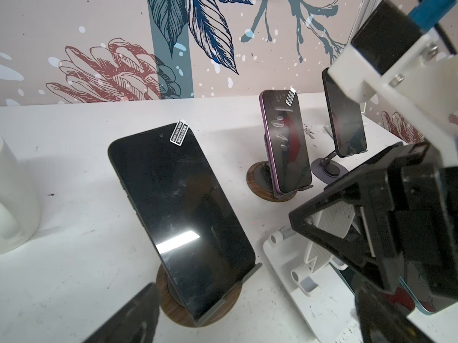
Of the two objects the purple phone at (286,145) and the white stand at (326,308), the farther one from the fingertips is the purple phone.
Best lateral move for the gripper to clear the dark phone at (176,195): right.
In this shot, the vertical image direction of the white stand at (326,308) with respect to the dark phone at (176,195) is down.
